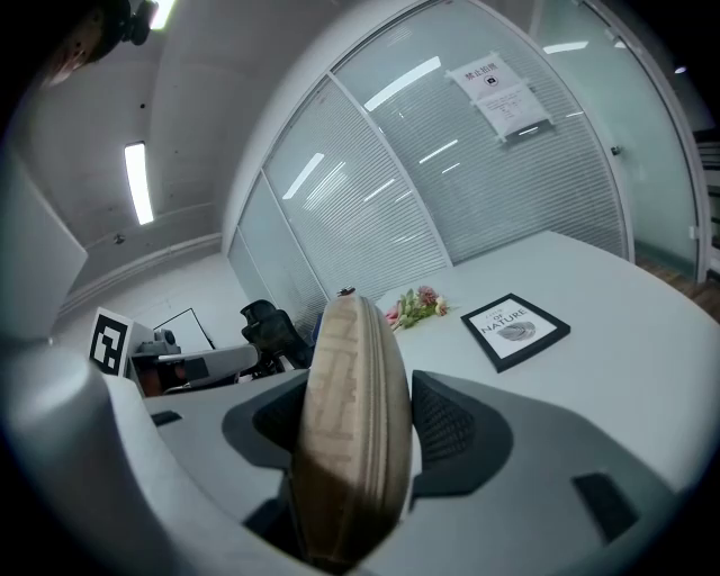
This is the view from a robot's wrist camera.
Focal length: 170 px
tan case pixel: x=349, y=428
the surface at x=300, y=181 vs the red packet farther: not found
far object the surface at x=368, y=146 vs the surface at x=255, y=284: the surface at x=255, y=284
